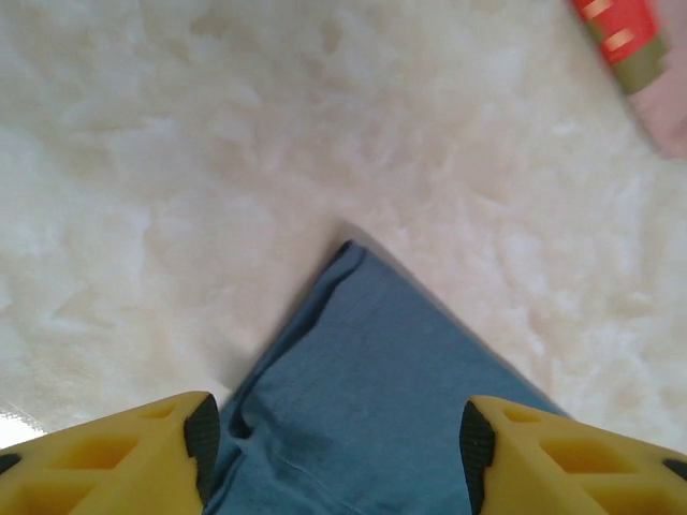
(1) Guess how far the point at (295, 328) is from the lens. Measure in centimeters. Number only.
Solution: 17.6
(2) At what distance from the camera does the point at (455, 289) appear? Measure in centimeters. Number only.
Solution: 20.6
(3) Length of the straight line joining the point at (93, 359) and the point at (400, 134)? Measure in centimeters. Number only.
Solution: 15.3
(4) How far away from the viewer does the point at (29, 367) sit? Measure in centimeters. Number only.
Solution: 14.4
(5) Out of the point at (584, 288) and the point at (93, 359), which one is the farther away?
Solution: point at (584, 288)
